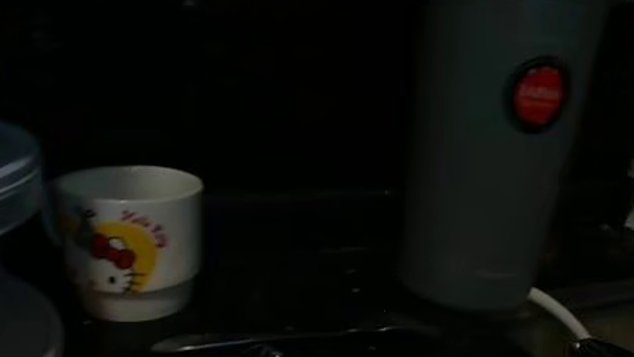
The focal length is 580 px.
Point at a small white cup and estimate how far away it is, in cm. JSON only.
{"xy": [127, 218], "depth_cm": 32.0}
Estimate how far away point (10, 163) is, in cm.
23.5
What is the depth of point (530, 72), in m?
0.357
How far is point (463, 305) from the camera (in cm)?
42.2
